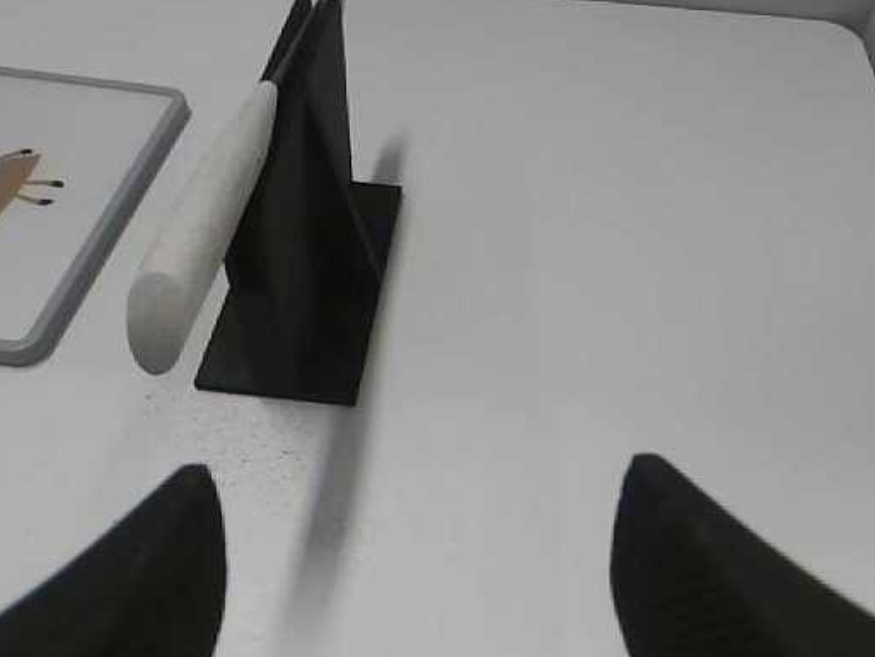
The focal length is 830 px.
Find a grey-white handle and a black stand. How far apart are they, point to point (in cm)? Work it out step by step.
Grey-white handle: at (174, 280), depth ~ 24.9 cm
Black stand: at (306, 260), depth ~ 39.0 cm
Difference in the image plane ~ 2.7 cm
Depth difference = 39.0 - 24.9 = 14.1 cm
Straight-line distance = sqrt(difference in the image plane**2 + depth difference**2) = sqrt(2.7**2 + 14.1**2) = 14.4 cm
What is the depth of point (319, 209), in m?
0.401
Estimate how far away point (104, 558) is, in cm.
8.9
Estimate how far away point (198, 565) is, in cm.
10.4
